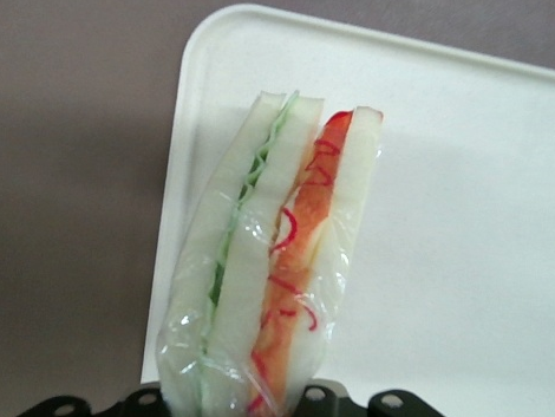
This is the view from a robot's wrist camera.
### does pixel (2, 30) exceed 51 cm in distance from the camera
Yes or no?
no

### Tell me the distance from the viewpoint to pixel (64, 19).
25.4 cm

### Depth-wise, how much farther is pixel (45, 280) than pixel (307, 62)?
4.8 cm

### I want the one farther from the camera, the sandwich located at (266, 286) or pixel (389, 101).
pixel (389, 101)

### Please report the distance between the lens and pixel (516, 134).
24.8 cm

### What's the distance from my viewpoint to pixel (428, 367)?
28.8 cm

